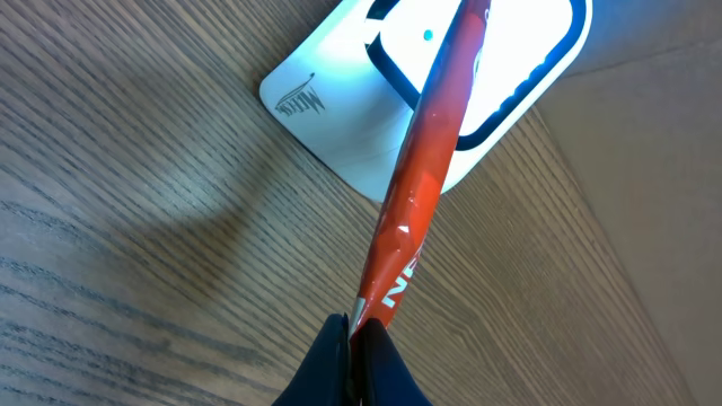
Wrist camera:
Query: Say the depth of pixel (113, 193).
Result: That's 0.150 m.
Query: Is the distance from the camera to pixel (256, 74) greater than the distance to pixel (62, 98)? Yes or no?
Result: yes
Query: Guess how far pixel (50, 222) is from the lens.
Result: It's about 0.141 m away.
Query: Depth estimate for pixel (592, 388), please.
Result: It's about 0.347 m away.
Query: Say the depth of pixel (650, 104).
Result: Somewhere near 0.231 m.
Query: Please compute the straight-line distance between pixel (62, 98) and pixel (476, 271).
Result: Somewhere around 0.247 m.
Query: Camera-to-pixel (476, 271) range?
Result: The camera is 0.258 m from pixel (476, 271).
